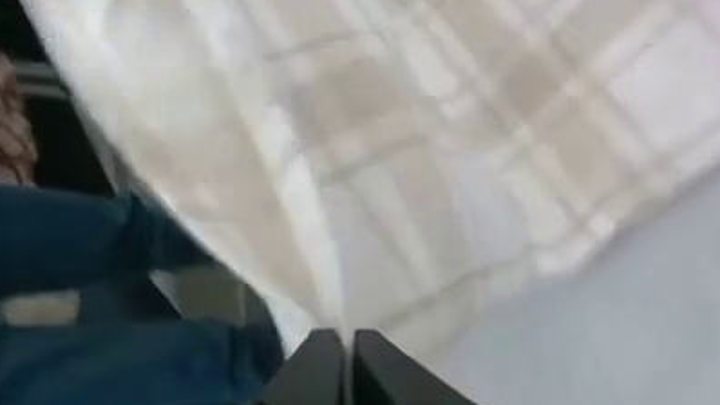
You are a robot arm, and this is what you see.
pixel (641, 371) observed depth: 23.1 cm
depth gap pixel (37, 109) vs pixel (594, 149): 185.2 cm
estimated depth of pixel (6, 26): 211.5 cm
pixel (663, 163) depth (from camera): 22.3 cm
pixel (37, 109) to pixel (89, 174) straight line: 33.4 cm
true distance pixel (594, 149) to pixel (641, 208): 2.8 cm
